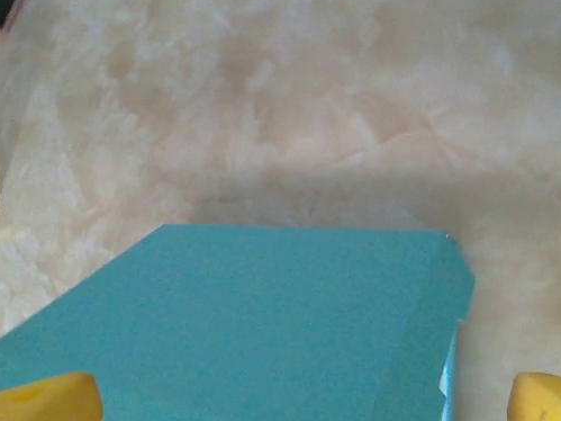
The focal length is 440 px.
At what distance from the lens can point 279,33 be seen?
31.5 centimetres

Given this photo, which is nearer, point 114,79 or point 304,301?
point 304,301

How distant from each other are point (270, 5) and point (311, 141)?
0.110 meters

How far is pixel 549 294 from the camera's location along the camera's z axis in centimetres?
21.1

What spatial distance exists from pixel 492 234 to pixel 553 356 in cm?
6.6

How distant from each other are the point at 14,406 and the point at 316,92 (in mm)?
254

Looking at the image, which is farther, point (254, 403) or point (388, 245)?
point (388, 245)

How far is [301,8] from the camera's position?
30.7cm

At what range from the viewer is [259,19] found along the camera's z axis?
32.5cm

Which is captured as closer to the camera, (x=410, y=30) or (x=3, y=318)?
(x=410, y=30)

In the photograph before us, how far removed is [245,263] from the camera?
0.235 metres

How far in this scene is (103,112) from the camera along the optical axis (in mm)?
404

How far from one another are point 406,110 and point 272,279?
0.130m

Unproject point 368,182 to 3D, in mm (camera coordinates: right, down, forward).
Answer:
(53, -17, 268)

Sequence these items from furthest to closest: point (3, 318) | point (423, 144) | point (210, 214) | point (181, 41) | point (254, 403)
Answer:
point (3, 318)
point (181, 41)
point (210, 214)
point (423, 144)
point (254, 403)

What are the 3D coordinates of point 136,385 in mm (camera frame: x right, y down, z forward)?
(-54, 66, 166)

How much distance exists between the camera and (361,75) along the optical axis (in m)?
0.278

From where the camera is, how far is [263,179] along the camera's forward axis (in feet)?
1.009

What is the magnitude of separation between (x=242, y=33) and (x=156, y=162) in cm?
12.0

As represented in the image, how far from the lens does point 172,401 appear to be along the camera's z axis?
15.4 cm

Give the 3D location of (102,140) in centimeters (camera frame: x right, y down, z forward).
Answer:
(-15.7, -6.2, 40.1)

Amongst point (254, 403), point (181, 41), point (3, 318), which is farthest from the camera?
point (3, 318)

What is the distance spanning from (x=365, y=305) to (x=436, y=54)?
0.161 meters
